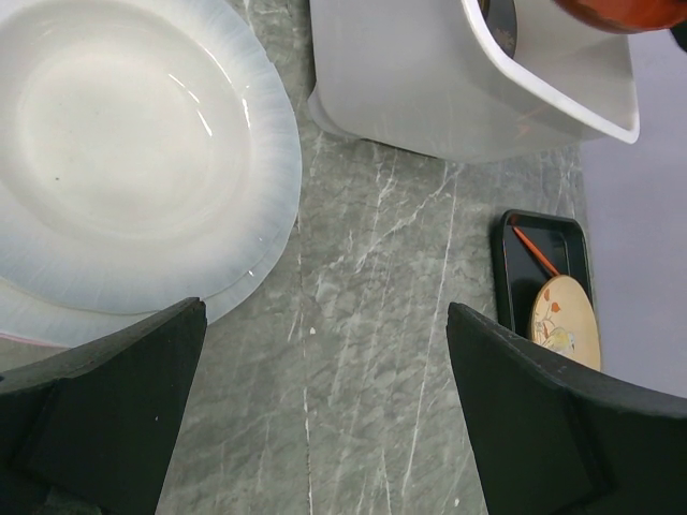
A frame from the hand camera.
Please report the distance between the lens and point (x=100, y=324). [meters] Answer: 0.19 metres
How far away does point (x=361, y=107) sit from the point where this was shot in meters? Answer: 0.31 metres
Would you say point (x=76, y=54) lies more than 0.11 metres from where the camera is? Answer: Yes
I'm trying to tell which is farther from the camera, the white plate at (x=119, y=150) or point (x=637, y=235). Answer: Point (x=637, y=235)
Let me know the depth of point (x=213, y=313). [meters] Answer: 0.23 metres
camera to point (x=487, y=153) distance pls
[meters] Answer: 0.40 metres
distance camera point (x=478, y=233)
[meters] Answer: 0.49 metres
